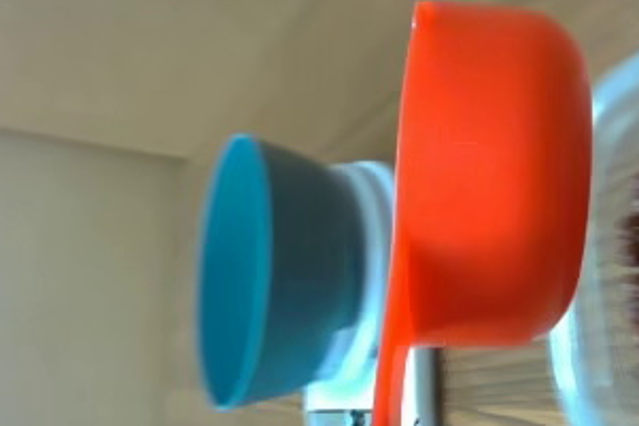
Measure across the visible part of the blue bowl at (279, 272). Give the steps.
Actual size ≈ 13.9 cm
Edges: (280, 147), (280, 395)
Apparent size = 395 - 147 = 248 px
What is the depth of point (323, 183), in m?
0.40
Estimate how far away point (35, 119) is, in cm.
98.0
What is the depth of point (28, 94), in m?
0.89
